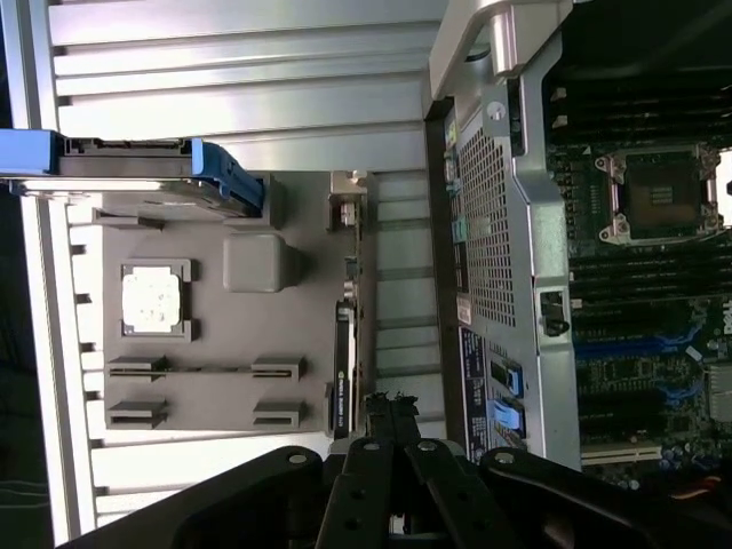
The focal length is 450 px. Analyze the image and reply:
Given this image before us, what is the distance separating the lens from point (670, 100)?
1.126 ft

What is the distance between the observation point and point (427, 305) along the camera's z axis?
0.36 meters

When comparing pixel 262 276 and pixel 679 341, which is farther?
pixel 679 341

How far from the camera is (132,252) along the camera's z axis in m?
0.35

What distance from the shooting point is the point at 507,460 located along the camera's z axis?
10.2cm

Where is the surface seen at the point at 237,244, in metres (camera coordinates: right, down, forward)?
(-0.062, -0.017, 0.218)

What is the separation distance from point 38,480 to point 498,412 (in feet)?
4.63

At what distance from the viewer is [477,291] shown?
0.29 metres

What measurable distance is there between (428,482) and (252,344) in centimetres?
28.6

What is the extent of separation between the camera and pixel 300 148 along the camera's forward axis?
36.0 centimetres

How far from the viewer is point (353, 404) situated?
0.944ft

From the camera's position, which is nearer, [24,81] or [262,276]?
[262,276]

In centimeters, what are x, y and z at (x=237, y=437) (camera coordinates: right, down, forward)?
(-10.4, 12.9, 36.7)

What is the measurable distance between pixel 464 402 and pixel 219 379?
0.638ft

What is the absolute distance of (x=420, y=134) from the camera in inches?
14.18

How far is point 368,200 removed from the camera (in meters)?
0.36

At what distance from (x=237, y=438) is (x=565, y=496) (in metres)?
0.33

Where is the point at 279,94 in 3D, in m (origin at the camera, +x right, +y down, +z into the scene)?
(-0.068, -0.149, 0.359)

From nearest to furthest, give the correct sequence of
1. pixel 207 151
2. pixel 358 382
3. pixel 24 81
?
1. pixel 207 151
2. pixel 358 382
3. pixel 24 81

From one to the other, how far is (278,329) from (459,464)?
0.28m

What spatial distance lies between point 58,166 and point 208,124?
0.17 m

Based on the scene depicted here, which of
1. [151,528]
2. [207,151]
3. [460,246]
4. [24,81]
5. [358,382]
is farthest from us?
[24,81]

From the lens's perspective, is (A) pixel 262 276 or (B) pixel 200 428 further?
(B) pixel 200 428
